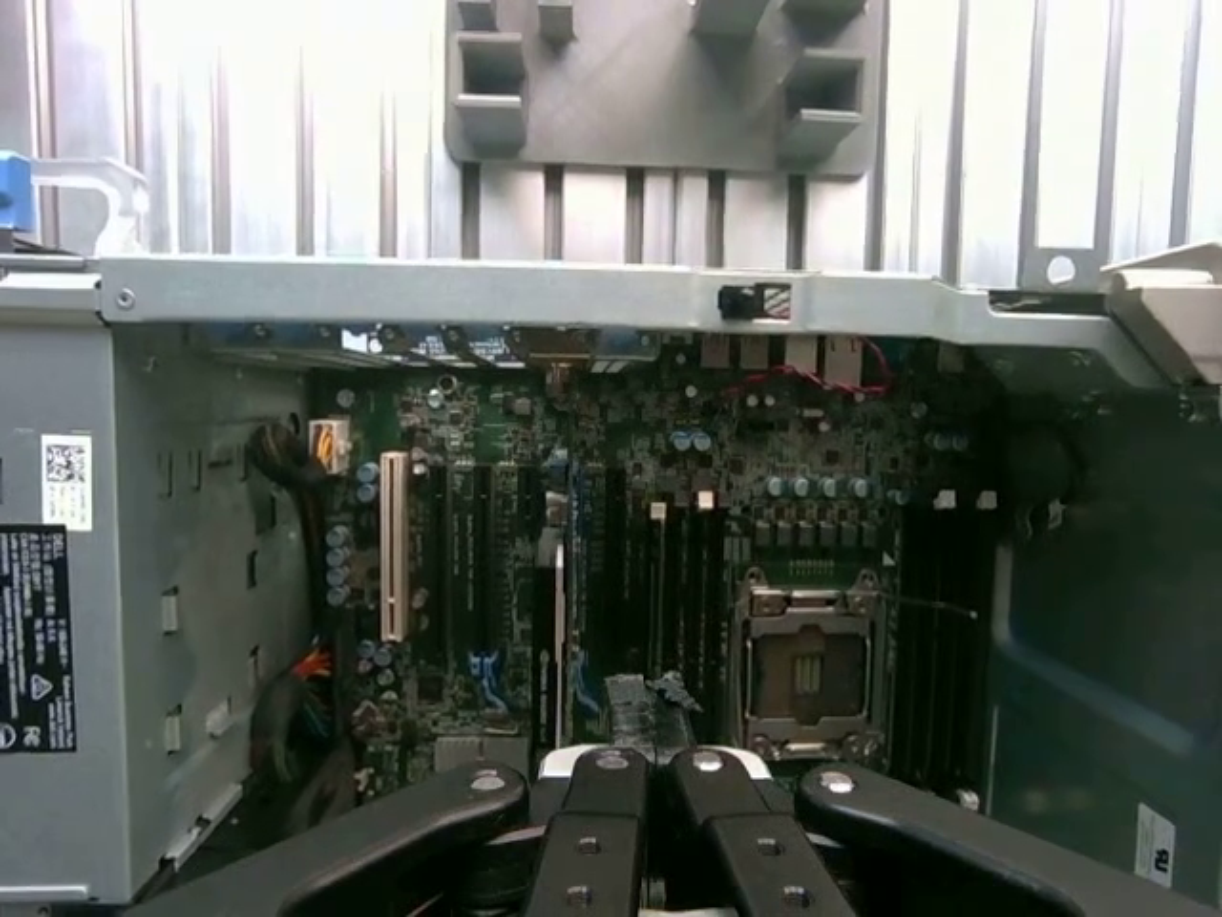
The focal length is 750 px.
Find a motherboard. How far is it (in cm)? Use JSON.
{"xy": [554, 526], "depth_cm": 30.1}
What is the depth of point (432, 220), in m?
0.36
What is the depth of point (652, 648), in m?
0.36
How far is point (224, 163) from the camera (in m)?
0.36
